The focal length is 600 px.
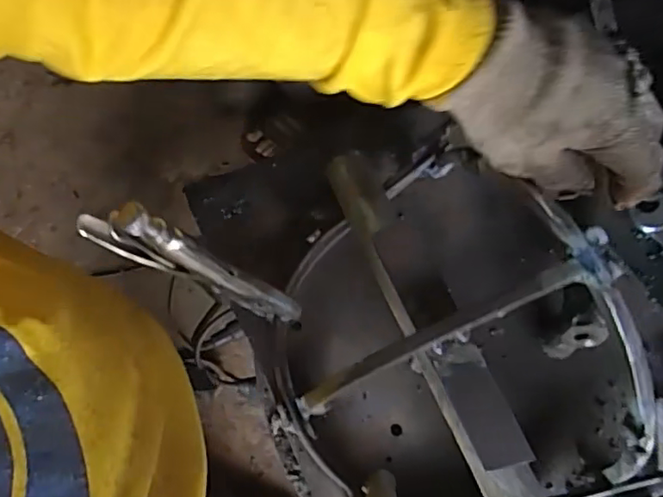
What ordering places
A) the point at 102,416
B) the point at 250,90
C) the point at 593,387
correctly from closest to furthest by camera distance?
1. the point at 102,416
2. the point at 593,387
3. the point at 250,90

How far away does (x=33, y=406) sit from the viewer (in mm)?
233

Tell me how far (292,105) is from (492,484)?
1.04m

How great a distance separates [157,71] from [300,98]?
1.01 metres

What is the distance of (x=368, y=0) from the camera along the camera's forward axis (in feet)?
0.93

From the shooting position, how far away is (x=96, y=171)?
136.4cm

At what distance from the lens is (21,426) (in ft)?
0.74

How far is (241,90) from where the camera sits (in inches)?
51.30

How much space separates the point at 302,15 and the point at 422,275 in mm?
151

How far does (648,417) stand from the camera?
33.8cm

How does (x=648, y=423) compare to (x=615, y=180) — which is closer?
(x=648, y=423)

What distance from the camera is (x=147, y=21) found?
267mm

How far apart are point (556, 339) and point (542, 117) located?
0.17 meters

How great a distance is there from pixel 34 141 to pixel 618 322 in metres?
1.39

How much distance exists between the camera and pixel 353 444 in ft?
1.33

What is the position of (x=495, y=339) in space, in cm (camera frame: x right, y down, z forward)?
(11.7, 6.5, 44.3)

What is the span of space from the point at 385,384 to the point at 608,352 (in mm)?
160

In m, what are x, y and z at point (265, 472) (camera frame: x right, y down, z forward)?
(-0.130, 0.438, 1.178)

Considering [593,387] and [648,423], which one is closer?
[648,423]

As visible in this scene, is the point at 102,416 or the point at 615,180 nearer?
the point at 102,416

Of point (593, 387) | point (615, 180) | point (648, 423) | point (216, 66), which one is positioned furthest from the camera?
point (593, 387)

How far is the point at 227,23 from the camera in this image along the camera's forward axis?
0.28 metres

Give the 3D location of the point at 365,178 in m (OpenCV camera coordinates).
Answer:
(0.023, -0.048, 0.419)
